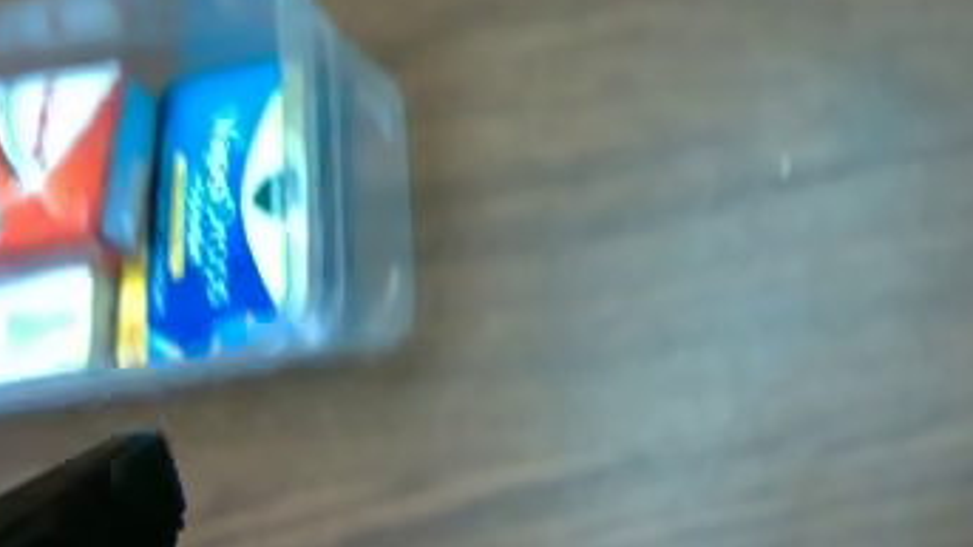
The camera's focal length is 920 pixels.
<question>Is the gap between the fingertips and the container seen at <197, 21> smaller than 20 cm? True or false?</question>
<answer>False.</answer>
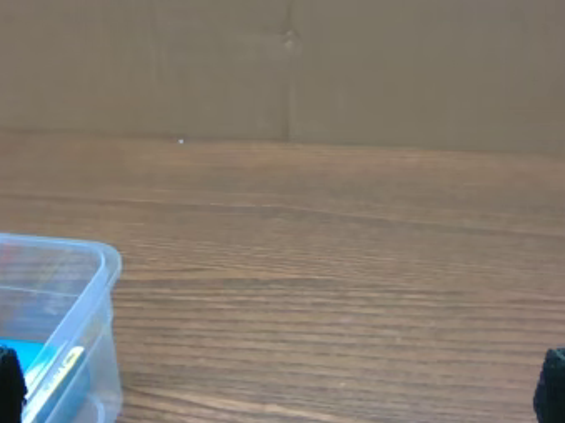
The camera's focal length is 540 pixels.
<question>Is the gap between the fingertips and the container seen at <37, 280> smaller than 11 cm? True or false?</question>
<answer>False.</answer>
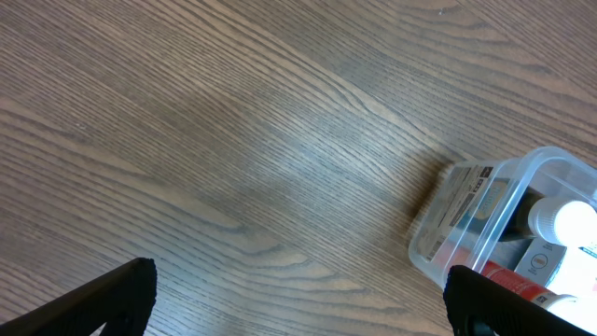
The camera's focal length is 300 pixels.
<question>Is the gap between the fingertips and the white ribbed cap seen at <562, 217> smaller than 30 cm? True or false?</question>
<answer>True.</answer>
